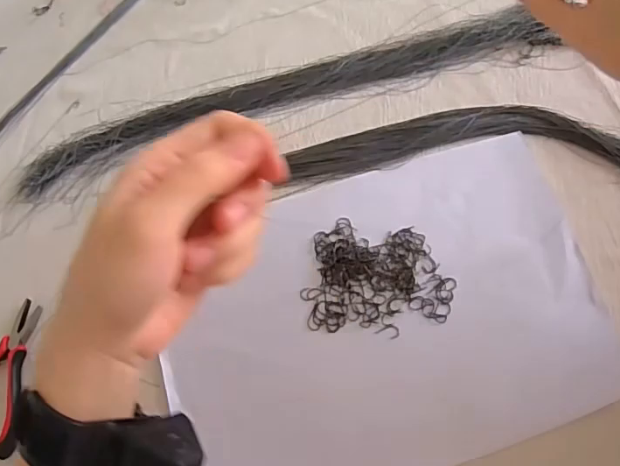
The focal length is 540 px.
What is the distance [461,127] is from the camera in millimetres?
388

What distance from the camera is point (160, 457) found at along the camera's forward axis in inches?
7.94

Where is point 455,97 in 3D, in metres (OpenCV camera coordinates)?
(0.113, -0.108, 0.403)

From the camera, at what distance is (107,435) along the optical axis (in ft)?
0.677

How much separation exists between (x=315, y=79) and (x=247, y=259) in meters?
0.237

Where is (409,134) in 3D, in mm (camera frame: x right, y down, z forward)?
(74, -75, 396)

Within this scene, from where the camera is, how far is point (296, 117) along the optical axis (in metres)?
0.419

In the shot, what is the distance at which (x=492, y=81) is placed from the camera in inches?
15.88

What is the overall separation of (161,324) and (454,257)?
201 millimetres

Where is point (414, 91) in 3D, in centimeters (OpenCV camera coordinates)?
(8.2, -11.5, 41.6)

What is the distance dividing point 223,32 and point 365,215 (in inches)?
9.34

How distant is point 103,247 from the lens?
0.201 meters

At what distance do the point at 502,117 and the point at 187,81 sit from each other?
0.874 ft

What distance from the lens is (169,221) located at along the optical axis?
0.202m

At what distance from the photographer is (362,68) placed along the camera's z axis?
0.430 m

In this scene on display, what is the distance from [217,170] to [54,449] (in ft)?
0.466

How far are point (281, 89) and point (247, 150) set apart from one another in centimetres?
23.2

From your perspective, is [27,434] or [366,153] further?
[366,153]

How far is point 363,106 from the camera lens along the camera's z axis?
41.6 cm
